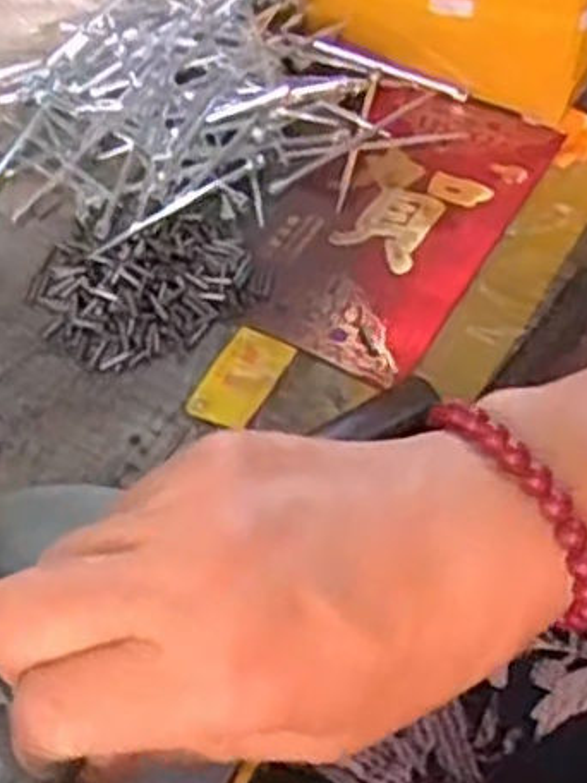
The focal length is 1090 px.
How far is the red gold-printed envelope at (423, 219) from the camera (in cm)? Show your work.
Opposite edges: (469, 102), (304, 353)
Actual size ≈ 12.6 cm
Size in pixels = sqrt((469 - 304)^2 + (353 - 102)^2) = 300 px
Distance = focal length * actual size / size in pixels = 1090 * 12.6 / 300 = 45.8 cm
